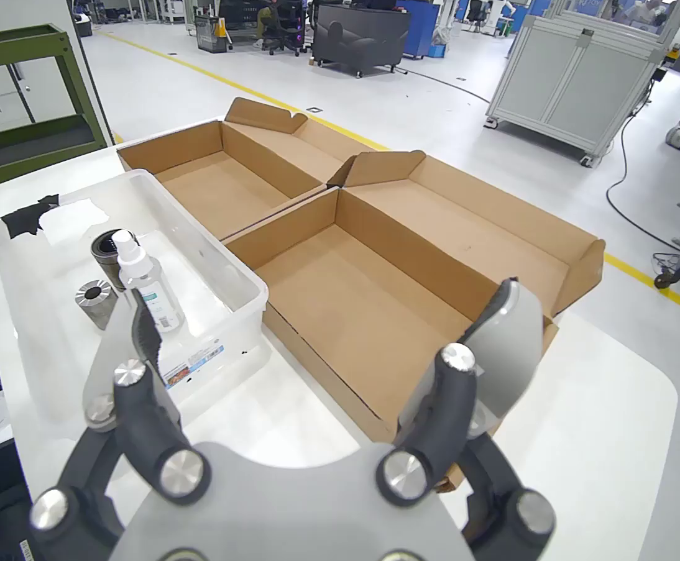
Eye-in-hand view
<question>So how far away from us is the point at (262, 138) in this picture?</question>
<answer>I'd say 561 mm.</answer>
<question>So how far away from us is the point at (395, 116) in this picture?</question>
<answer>I'd say 2457 mm.</answer>
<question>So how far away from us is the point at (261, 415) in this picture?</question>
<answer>I'd say 301 mm.</answer>
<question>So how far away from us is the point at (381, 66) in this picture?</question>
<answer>I'd say 3449 mm.</answer>
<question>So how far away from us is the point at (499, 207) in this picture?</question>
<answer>I'd say 526 mm.</answer>
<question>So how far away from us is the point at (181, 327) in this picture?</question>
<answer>I'd say 343 mm.</answer>
